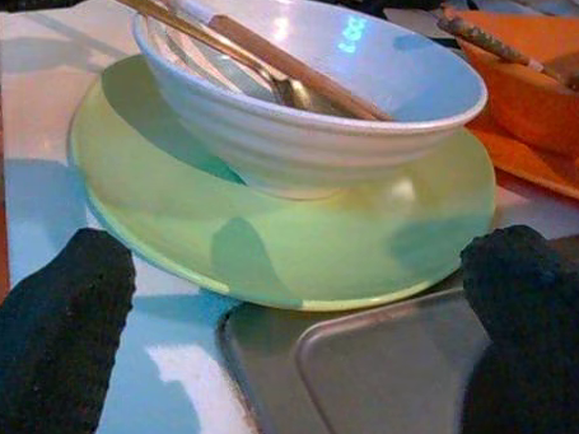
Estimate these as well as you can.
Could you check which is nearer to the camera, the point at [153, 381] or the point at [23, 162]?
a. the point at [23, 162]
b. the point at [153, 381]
b. the point at [153, 381]
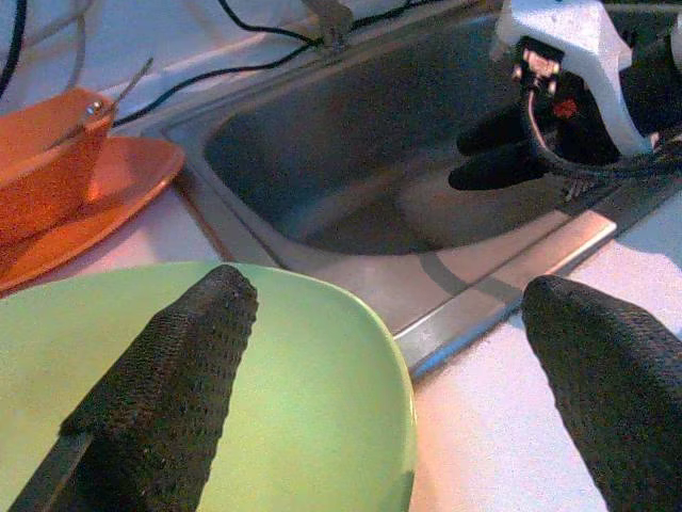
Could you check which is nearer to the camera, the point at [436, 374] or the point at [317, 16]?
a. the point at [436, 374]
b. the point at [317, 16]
a. the point at [436, 374]
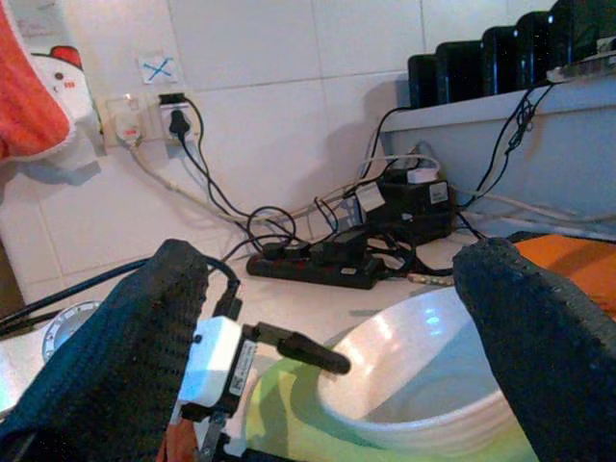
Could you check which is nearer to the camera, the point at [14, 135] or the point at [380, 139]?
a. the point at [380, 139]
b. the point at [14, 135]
b. the point at [14, 135]
